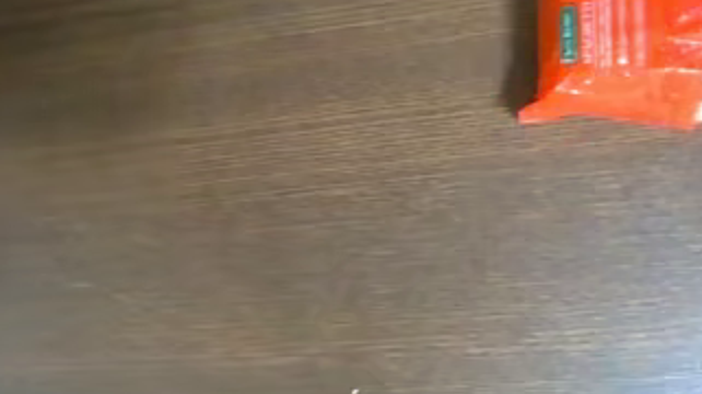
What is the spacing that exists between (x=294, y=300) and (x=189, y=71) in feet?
0.400

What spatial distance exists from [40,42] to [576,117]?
0.862ft

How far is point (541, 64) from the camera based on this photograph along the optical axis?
0.996 ft

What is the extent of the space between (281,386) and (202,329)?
46 mm

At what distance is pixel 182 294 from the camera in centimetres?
33.7

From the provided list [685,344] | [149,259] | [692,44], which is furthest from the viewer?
[149,259]

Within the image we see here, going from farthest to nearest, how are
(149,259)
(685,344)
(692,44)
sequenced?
1. (149,259)
2. (685,344)
3. (692,44)

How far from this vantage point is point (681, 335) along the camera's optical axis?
12.30 inches

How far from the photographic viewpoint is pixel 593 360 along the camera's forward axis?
0.316m

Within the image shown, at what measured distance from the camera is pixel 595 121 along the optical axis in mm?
320

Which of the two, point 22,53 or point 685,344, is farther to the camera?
point 22,53

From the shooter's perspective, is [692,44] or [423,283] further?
[423,283]

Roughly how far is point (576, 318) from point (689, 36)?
4.94 inches

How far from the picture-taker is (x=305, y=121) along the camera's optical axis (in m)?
0.334

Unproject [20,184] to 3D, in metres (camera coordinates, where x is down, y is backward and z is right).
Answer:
(-0.006, -0.348, -0.167)

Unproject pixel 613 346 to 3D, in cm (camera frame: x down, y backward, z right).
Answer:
(6.5, -31.5, 11.3)

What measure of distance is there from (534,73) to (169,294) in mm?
199

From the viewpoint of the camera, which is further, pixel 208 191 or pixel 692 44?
pixel 208 191

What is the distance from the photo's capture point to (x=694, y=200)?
31.4cm

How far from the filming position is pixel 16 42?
0.352m

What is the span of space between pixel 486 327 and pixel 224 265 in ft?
0.407

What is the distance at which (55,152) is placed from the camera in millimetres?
347

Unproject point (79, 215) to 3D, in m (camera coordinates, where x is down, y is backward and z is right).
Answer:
(0.009, -0.344, -0.135)
